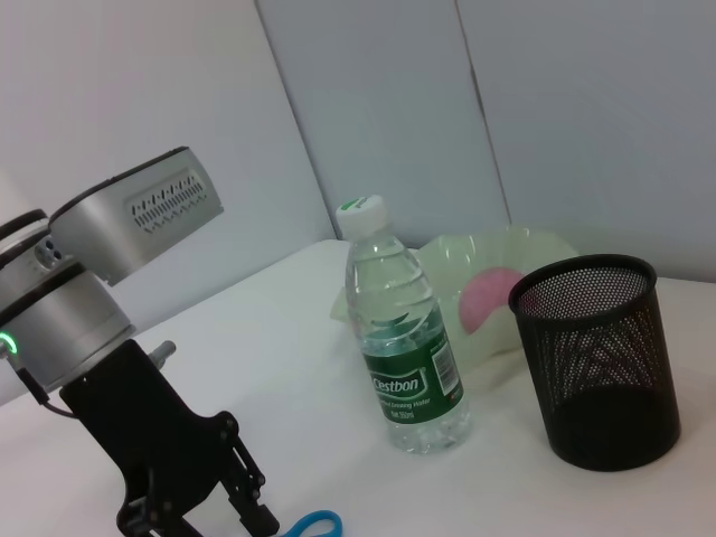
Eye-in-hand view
| the bottle - width | 2.3 in. |
| the bottle major axis length | 7.1 in. |
